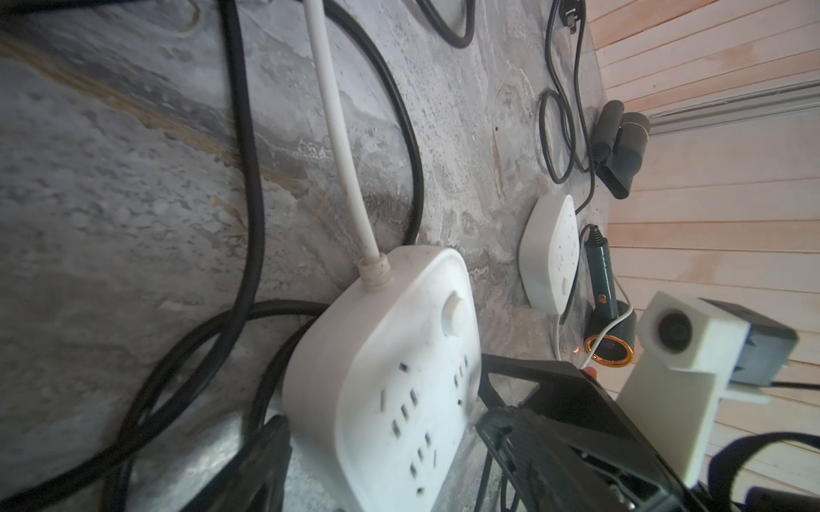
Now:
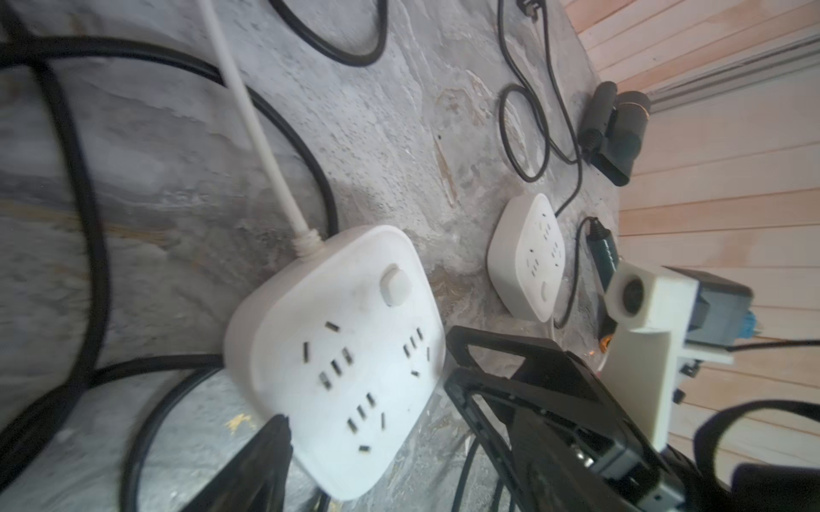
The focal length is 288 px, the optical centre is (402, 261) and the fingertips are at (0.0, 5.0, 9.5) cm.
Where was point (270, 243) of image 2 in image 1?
[371, 206]
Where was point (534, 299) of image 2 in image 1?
[557, 292]
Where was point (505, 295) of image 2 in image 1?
[530, 286]
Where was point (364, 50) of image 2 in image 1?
[459, 32]
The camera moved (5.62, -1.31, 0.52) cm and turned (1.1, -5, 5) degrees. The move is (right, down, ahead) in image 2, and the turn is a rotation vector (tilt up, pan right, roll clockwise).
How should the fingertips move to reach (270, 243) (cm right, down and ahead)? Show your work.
Match in image 1: (371, 206)
Lens distortion: small
Without the rotation = (371, 206) rotated by (-1.1, 5, -5) degrees = (392, 214)
Shift in x = 392 - 270 = 122 px
Pixels from centre = 392 - 402 = -10 px
Depth = (focal length * move right - pixels from centre * move ahead) / shift = (288 * 5.62 - (-10) * 0.52) / 122 = (1618.56 - (-5.2)) / 122 = 1623.76 / 122 = 13.3 cm
Right of the camera = (x - centre x) * depth / focal length = (270 - 402) * 13.3 / 288 = -6.1 cm
Down from the camera = (y - centre y) * depth / focal length = (243 - 261) * 13.3 / 288 = -0.8 cm
From the fingertips = (right, down, depth) - fingertips = (-6.1, -0.8, 13.3) - (0.0, 5.0, 9.5) = (-6.1, -5.8, 3.8) cm
Would closing now pinch that exact spot? no
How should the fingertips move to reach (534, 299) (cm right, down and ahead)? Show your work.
Match in image 1: (557, 292)
Lens distortion: small
Without the rotation = (557, 292) rotated by (-1.1, 5, -5) degrees = (594, 284)
Shift in x = 594 - 534 = 60 px
Pixels from centre = 594 - 402 = 192 px
Depth = (focal length * move right - pixels from centre * move ahead) / shift = (288 * 5.62 - 192 * 0.52) / 60 = (1618.56 - 99.84) / 60 = 1518.72 / 60 = 25.3 cm
Right of the camera: about 11.6 cm
Down from the camera: about 3.1 cm
From the fingertips = (right, down, depth) - fingertips = (11.6, 3.1, 25.3) - (0.0, 5.0, 9.5) = (11.6, -1.9, 15.8) cm
Would closing now pinch that exact spot? no
